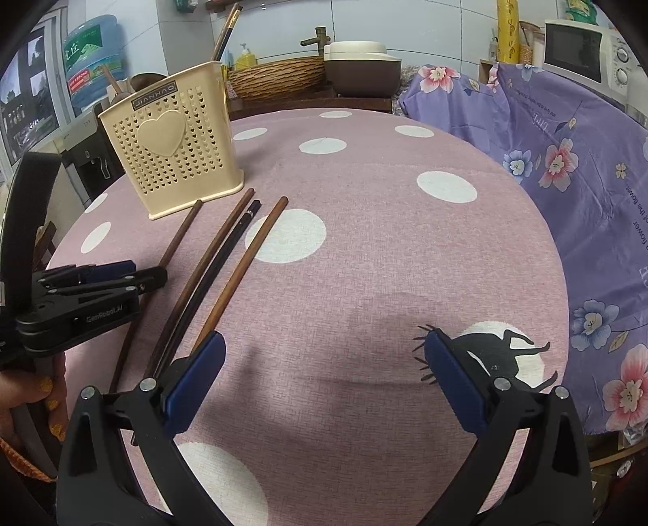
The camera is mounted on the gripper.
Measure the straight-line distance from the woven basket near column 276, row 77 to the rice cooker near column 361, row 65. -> ~276 mm.
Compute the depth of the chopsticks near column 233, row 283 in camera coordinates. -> ~172 mm.
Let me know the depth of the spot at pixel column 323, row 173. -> ~279 mm.
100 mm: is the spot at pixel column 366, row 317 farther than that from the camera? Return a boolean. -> True
